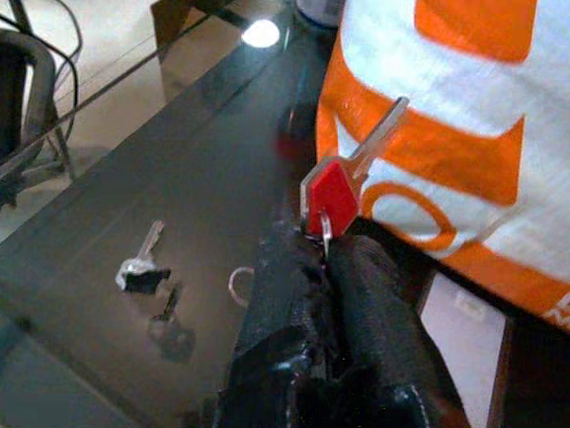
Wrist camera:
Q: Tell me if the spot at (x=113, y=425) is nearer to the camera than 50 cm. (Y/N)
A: Y
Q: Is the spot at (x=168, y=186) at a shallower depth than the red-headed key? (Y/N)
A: N
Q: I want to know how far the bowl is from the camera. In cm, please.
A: The camera can't see the bowl from here.
